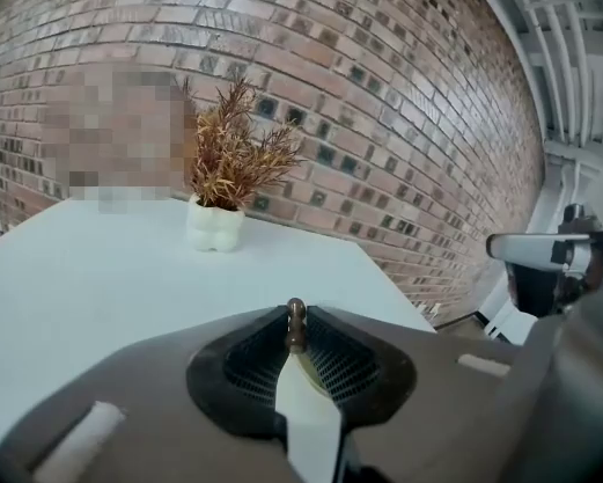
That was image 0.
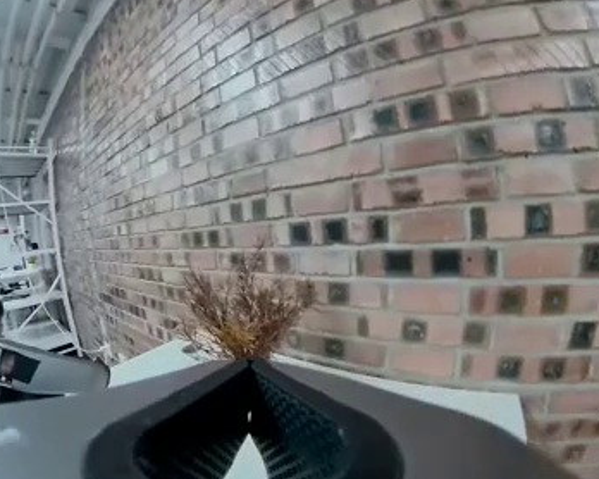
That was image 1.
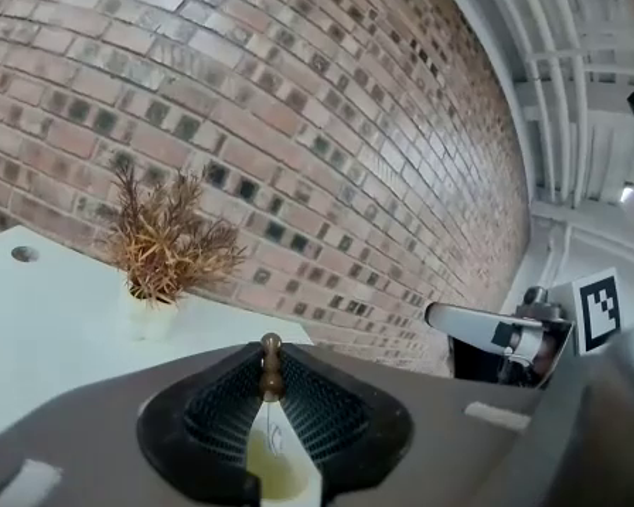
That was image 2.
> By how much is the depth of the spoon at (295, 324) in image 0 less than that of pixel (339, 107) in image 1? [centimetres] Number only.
34.4
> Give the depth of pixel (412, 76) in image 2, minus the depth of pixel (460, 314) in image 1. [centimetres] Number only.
17.6
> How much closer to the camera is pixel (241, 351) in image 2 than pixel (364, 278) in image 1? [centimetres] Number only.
38.1
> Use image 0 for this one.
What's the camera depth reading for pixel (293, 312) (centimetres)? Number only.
10.7
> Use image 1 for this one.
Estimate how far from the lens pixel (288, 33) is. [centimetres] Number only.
47.1
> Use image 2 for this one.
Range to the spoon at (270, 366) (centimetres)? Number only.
10.0
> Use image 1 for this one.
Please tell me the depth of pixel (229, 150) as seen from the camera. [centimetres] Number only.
59.0
